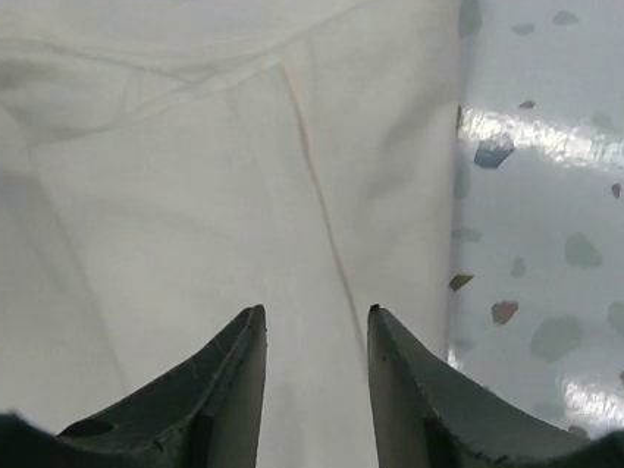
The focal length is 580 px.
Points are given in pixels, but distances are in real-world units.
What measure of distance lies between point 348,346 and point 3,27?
0.228 meters

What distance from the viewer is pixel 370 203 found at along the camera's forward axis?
0.782 feet

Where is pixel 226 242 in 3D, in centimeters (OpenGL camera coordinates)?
(-3.8, -0.4, -26.0)

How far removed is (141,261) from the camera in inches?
10.83

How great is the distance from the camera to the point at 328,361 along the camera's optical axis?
0.251 metres

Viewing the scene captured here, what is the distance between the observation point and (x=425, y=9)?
22.3cm

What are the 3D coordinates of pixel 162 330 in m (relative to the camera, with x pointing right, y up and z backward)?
(-0.071, -0.046, -0.275)

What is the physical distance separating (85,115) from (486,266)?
196 mm

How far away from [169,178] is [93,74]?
0.063 metres

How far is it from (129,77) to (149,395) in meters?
0.212

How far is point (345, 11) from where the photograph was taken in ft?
0.768

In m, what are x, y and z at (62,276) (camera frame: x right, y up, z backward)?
(-0.125, -0.021, -0.290)

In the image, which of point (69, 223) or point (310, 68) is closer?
point (310, 68)

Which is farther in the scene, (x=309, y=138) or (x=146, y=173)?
(x=146, y=173)

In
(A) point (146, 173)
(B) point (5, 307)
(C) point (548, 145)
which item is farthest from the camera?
(B) point (5, 307)

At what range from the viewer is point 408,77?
0.228 m

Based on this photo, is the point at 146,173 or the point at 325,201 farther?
the point at 146,173

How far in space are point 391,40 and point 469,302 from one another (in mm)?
108

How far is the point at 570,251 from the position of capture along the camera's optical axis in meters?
0.217

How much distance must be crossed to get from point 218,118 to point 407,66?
8.5 cm

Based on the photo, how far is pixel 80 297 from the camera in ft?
0.945

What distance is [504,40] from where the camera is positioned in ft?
0.713

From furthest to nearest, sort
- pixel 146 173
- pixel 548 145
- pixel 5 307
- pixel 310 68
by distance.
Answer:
pixel 5 307, pixel 146 173, pixel 310 68, pixel 548 145
